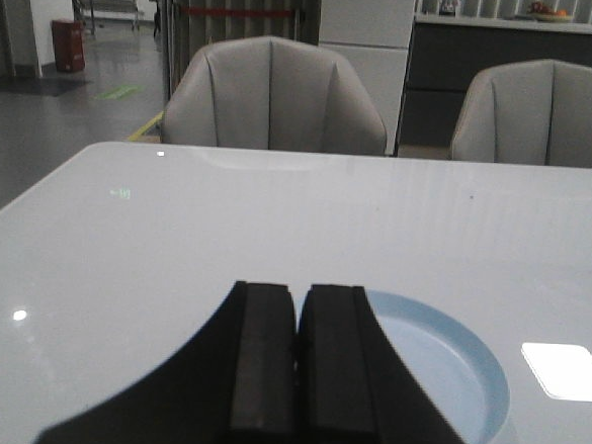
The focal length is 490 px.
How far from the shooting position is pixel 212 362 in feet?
0.278

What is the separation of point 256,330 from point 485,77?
1.106 meters

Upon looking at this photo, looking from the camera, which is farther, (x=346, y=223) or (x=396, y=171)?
(x=396, y=171)

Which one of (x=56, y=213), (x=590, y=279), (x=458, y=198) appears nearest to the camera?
(x=590, y=279)

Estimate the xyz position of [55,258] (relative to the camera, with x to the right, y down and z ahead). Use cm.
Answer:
(-24.5, 3.7, 51.2)

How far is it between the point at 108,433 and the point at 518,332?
17.26 inches

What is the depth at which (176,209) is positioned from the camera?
642mm

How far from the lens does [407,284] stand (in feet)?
1.650

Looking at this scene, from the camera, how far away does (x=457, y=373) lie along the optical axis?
15.22 inches

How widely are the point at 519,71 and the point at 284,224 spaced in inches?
29.37

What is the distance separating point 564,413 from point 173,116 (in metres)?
0.882

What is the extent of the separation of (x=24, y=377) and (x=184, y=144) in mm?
734

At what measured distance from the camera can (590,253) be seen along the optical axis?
1.945 feet

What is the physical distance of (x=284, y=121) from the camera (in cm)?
115.5

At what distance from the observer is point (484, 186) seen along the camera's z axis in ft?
2.593

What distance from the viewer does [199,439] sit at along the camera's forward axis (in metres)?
0.066

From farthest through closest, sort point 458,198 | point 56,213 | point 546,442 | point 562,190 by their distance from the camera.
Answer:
point 562,190 → point 458,198 → point 56,213 → point 546,442

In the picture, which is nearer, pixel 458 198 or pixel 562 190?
pixel 458 198

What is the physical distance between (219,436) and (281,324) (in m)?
0.033

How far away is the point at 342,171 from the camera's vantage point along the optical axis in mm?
826

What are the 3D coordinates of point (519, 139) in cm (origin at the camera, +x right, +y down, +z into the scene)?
(48.1, -17.9, 106.5)

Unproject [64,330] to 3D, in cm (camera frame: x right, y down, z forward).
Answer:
(-18.7, 8.7, 40.8)
